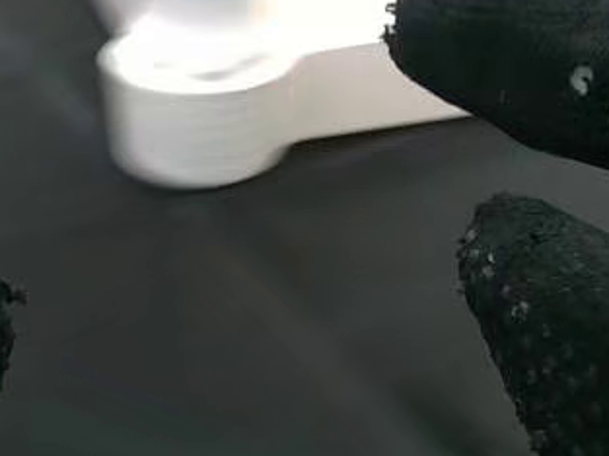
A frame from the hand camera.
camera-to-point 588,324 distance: 8 cm
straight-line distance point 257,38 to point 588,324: 16 cm
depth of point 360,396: 16 cm
